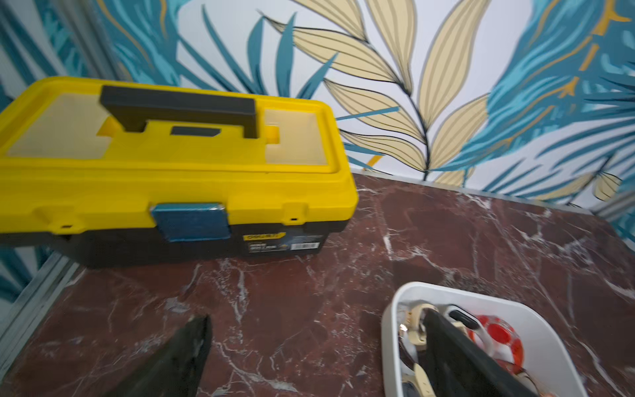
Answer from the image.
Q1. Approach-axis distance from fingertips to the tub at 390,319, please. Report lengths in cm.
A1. 12.4 cm

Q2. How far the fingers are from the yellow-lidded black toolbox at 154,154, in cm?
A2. 21.4 cm

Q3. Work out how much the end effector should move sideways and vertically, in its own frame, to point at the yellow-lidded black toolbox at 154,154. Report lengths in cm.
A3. Left 15.6 cm / up 2.6 cm

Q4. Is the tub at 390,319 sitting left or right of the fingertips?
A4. Right

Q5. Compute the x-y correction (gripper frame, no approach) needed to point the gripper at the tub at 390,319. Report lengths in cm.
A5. Right 9.3 cm / down 16.9 cm

